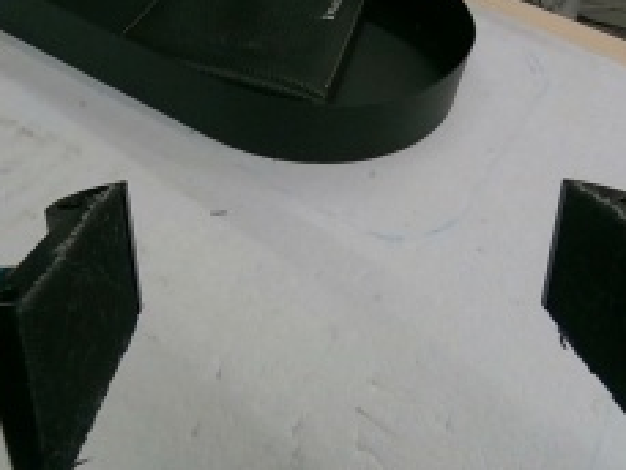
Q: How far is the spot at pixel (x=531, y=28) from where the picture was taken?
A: Looks like 34.7 cm.
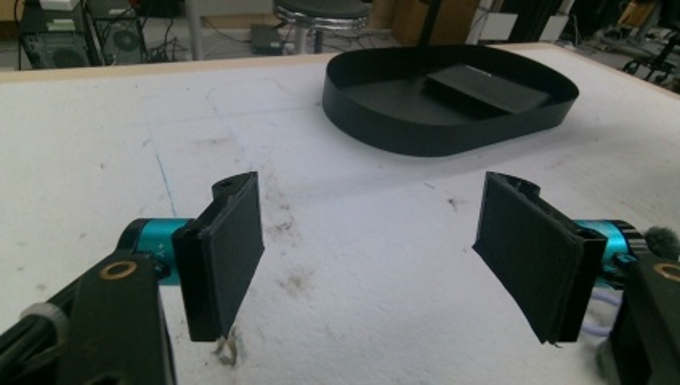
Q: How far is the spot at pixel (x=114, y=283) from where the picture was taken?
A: Looks like 6.2 cm.
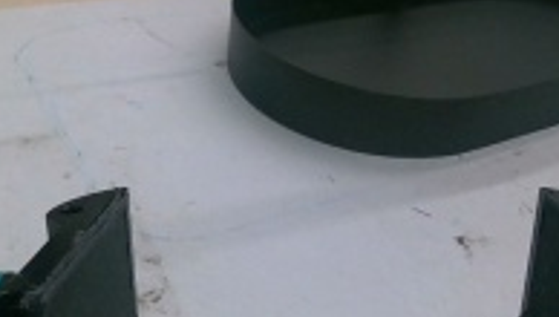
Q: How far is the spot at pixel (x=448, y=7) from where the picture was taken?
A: Looks like 42.4 cm.
